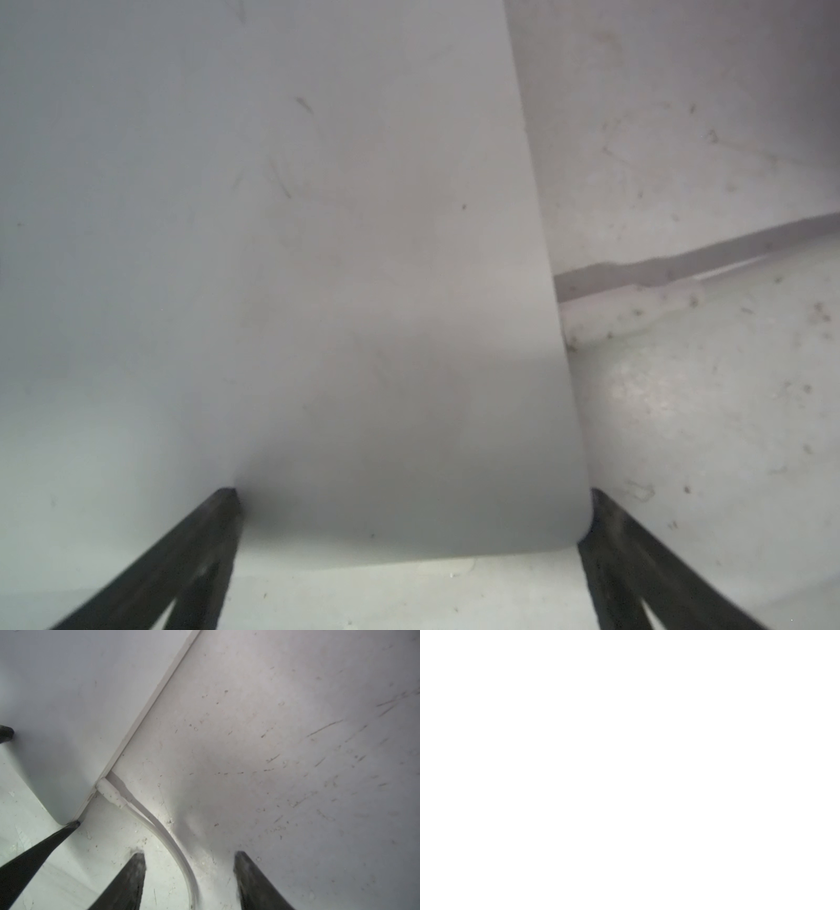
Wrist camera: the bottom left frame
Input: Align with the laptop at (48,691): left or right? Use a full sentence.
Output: With the gripper as reference, the laptop at (48,691) sits to the left.
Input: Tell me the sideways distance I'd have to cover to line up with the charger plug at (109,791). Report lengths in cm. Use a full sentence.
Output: To line the gripper up with the charger plug at (109,791), it needs to move 6.6 cm to the left.
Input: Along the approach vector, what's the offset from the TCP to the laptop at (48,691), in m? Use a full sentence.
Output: For the fingertips to be even with the laptop at (48,691), the arm must advance 0.084 m.
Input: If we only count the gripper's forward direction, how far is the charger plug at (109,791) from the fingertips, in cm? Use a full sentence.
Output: Along the gripper's pointing direction, the charger plug at (109,791) lies ahead of the fingertips by 4.9 cm.
